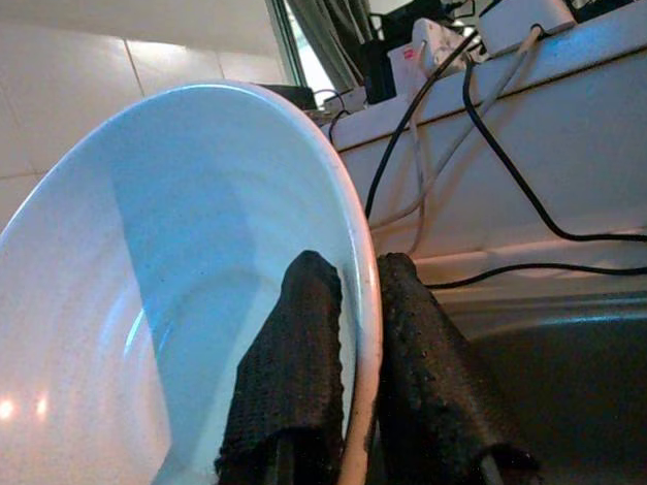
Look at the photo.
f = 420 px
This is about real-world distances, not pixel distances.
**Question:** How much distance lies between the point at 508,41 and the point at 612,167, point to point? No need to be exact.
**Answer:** It comes to 16 centimetres.

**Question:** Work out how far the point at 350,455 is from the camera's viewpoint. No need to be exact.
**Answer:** Maybe 6 centimetres.

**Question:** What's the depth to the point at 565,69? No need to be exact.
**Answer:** Depth: 39 centimetres.

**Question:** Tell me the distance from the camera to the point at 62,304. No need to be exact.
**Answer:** Maybe 16 centimetres.

